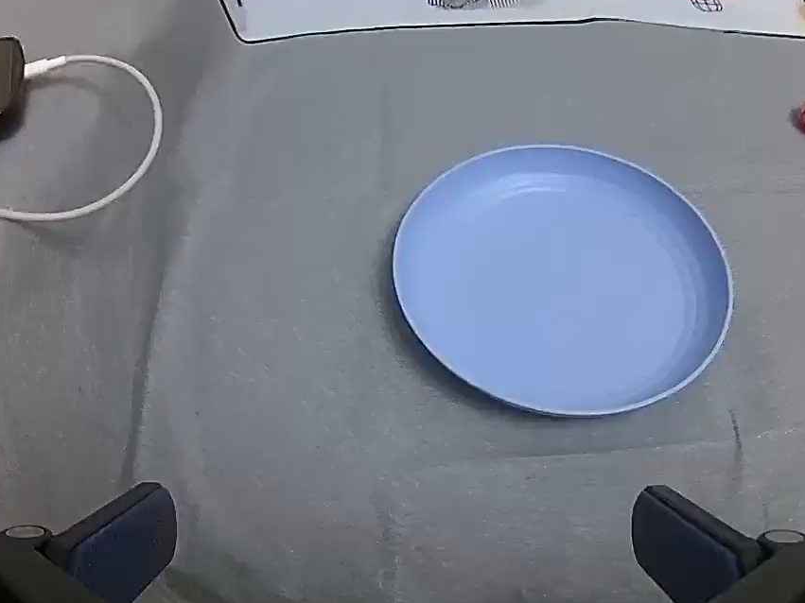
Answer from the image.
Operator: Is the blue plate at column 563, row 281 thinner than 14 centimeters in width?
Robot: No
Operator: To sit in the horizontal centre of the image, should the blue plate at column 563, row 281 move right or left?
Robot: left
